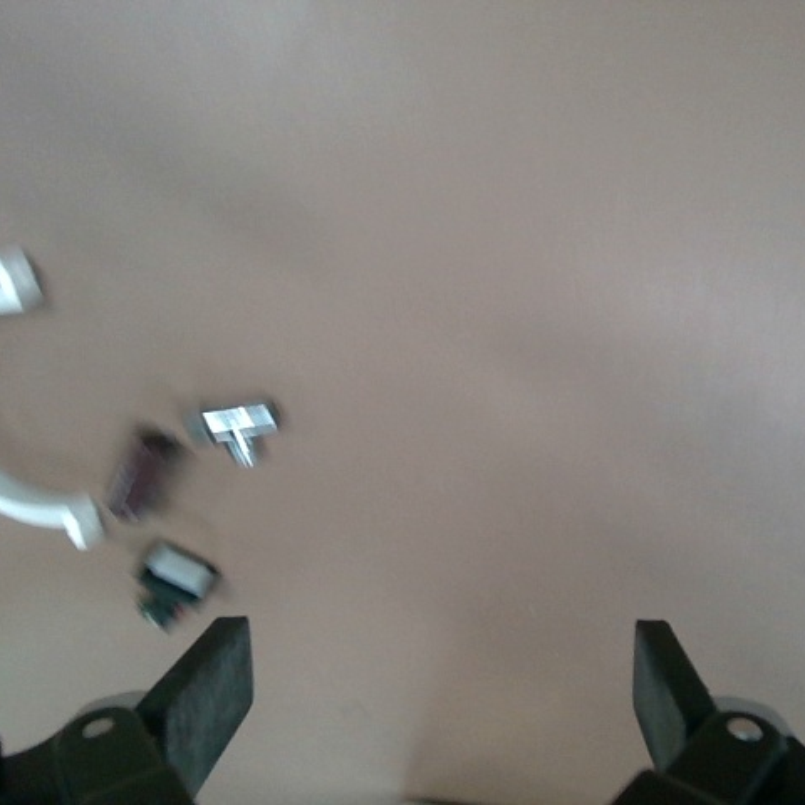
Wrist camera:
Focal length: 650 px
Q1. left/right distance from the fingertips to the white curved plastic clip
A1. To line the gripper up with the white curved plastic clip, it needs to move 28.1cm to the left.

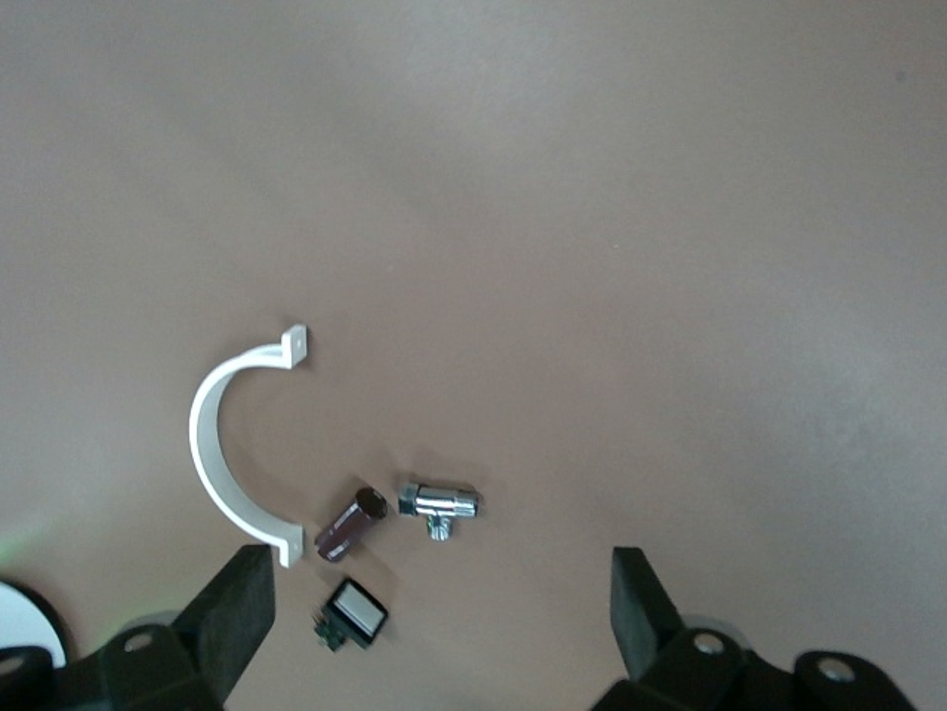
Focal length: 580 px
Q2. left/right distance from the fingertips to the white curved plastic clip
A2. To line the gripper up with the white curved plastic clip, it needs to move 14.9cm to the left.

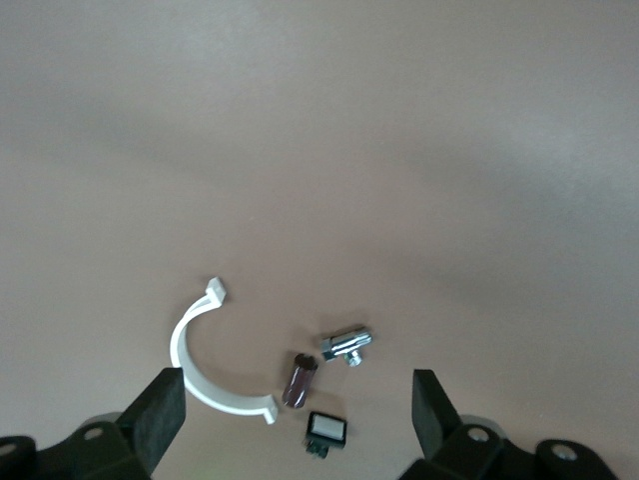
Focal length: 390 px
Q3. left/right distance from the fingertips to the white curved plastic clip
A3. To line the gripper up with the white curved plastic clip, it needs to move 12.7cm to the left.

